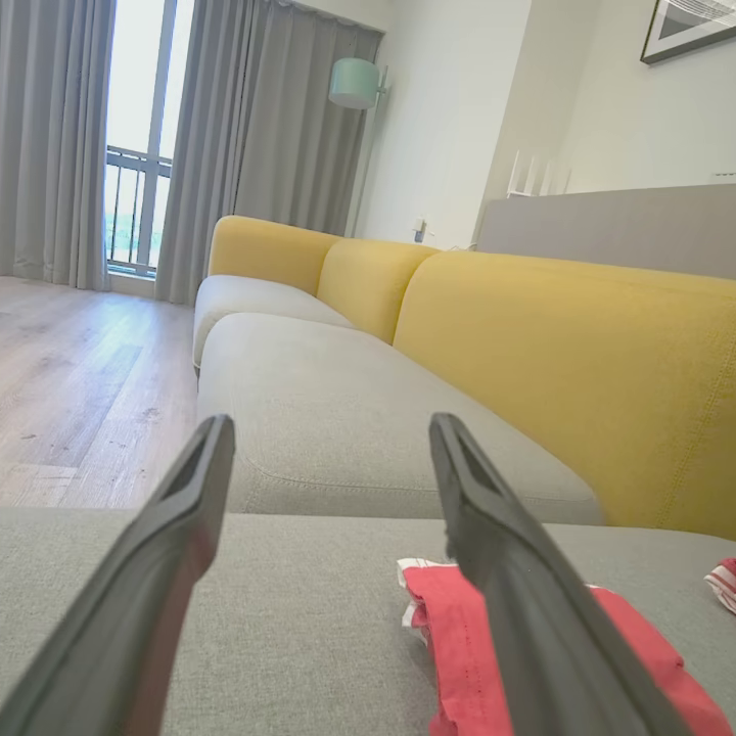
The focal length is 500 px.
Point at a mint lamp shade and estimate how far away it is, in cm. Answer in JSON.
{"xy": [357, 82], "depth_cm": 290.2}
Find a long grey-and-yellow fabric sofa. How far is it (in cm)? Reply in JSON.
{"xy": [329, 408], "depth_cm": 76.6}
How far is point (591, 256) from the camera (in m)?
1.313
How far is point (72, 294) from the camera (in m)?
3.093
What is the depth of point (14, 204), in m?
3.130
